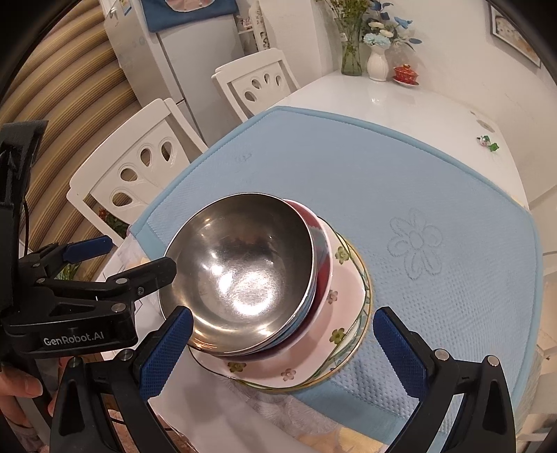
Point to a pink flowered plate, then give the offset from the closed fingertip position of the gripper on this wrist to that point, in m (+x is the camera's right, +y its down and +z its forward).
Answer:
[344, 289], offset (0.053, -0.001, 0.041)

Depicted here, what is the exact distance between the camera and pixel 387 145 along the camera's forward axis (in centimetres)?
35.5

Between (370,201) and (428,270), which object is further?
(370,201)

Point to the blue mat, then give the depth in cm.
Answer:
[383, 174], 31.5 cm

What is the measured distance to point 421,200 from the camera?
0.28 m

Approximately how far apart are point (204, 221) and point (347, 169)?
0.26 metres

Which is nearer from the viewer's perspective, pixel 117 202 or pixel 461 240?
pixel 461 240

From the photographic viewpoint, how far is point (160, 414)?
0.600ft

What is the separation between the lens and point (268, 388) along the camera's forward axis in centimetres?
14.5

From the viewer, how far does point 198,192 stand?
0.36 meters

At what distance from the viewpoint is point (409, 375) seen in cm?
6.9

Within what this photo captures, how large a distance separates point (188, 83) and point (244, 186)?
2.740 ft

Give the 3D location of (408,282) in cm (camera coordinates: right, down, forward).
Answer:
(15.3, 4.2, 22.2)

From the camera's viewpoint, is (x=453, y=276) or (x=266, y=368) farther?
(x=453, y=276)

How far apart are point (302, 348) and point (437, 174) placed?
373 mm

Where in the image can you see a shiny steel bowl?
(243, 272)

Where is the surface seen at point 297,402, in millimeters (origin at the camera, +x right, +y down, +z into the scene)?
(18, 161, 180)

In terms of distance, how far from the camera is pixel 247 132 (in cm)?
44.4

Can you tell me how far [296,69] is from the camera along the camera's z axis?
2.140ft

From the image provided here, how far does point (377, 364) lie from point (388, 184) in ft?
0.85
